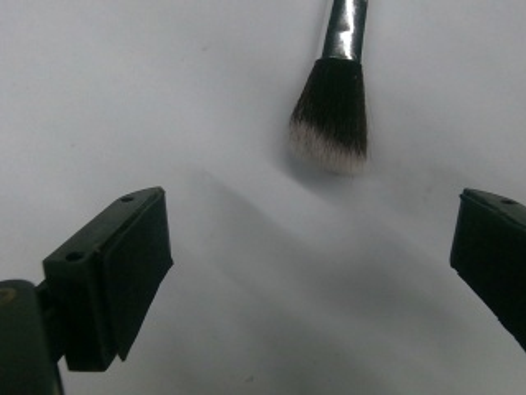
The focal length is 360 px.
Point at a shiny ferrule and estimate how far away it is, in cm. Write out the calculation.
Pixel: (344, 30)
Edge pixels: (328, 26), (364, 31)
Apparent size = √((364 - 328)² + (31 - 26)²) = 36 px
True size ≈ 1.2 cm
Depth = focal length × true size / apparent size = 360 × 1.2 / 36 = 12.0 cm
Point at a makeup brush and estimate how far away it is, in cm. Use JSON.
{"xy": [327, 119], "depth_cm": 10.8}
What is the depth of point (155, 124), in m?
0.12
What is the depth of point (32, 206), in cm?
12.0
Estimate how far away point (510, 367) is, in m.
0.12
